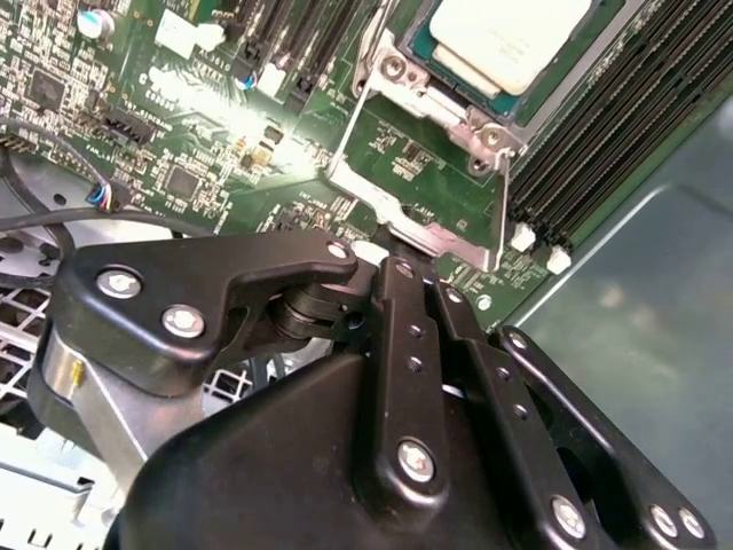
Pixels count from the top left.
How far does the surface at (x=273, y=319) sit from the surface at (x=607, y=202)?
15.5 cm
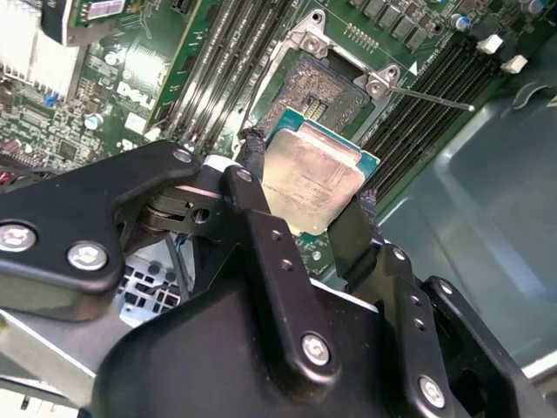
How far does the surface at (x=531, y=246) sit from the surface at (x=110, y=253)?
17.0 cm
